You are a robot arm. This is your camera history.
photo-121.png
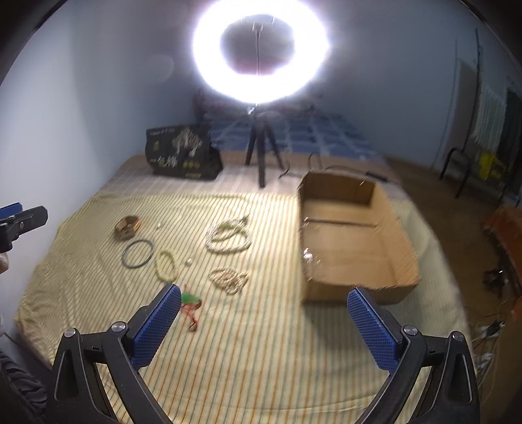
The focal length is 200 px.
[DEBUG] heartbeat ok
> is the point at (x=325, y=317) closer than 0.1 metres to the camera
No.
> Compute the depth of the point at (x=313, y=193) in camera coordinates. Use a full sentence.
Along the camera's viewing axis, the point at (x=313, y=193) is 0.422 metres out.
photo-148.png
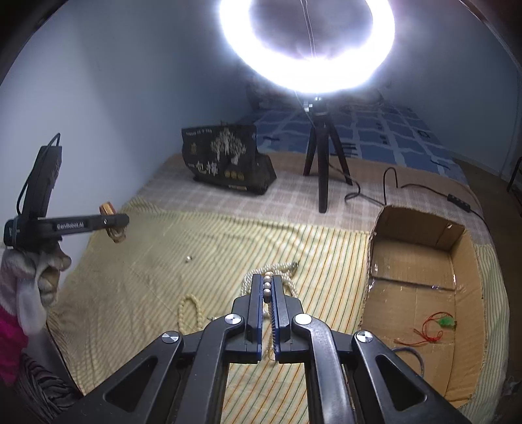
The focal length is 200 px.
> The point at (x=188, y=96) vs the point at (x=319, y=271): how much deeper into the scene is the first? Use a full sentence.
Along the optical axis, the point at (x=188, y=96) is offset behind the point at (x=319, y=271) by 0.359 metres.
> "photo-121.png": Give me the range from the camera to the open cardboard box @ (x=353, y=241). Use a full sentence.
The distance from the camera to the open cardboard box @ (x=353, y=241) comes out to 0.332 metres.
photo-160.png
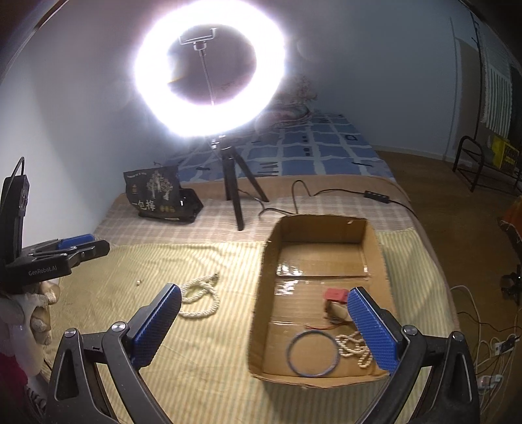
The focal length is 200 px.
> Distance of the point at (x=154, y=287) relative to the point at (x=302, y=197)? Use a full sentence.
The distance from the point at (x=302, y=197) to the point at (x=154, y=287) is 0.396 metres.
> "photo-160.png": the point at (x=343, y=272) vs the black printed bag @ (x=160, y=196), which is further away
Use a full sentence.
Looking at the point at (x=343, y=272) and the black printed bag @ (x=160, y=196), the one further back is the black printed bag @ (x=160, y=196).
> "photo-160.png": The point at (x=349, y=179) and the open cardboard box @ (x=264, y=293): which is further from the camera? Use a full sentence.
Comparing the point at (x=349, y=179) with the open cardboard box @ (x=264, y=293), the object at greater depth is the point at (x=349, y=179).
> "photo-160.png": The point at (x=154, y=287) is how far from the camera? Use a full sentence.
The point at (x=154, y=287) sits 0.345 metres from the camera.
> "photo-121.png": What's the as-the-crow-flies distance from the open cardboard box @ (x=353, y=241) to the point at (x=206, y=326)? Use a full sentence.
As the crow flies, the open cardboard box @ (x=353, y=241) to the point at (x=206, y=326) is 0.274 metres.
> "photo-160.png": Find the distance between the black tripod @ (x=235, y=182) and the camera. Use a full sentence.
The black tripod @ (x=235, y=182) has a depth from the camera of 0.415 metres.
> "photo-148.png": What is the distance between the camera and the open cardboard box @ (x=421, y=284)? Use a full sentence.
The camera sees the open cardboard box @ (x=421, y=284) at a depth of 0.210 metres.
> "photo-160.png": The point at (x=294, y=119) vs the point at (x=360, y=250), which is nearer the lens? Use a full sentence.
Depth-wise, of the point at (x=294, y=119) and the point at (x=360, y=250), the nearer is the point at (x=360, y=250).
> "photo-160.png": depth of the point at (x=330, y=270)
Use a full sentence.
The point at (x=330, y=270) sits 0.319 metres from the camera.
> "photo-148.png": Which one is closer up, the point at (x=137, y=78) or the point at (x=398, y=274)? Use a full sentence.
Comparing the point at (x=137, y=78) and the point at (x=398, y=274), the smaller distance from the camera belongs to the point at (x=398, y=274).
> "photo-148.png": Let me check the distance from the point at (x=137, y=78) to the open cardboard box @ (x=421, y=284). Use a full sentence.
The straight-line distance between the point at (x=137, y=78) and the open cardboard box @ (x=421, y=284) is 0.858 metres.
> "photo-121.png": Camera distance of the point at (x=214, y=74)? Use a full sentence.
The z-distance from the camera to the point at (x=214, y=74) is 0.337 metres.
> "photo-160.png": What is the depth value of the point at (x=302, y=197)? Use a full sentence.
The camera sees the point at (x=302, y=197) at a depth of 0.493 metres.
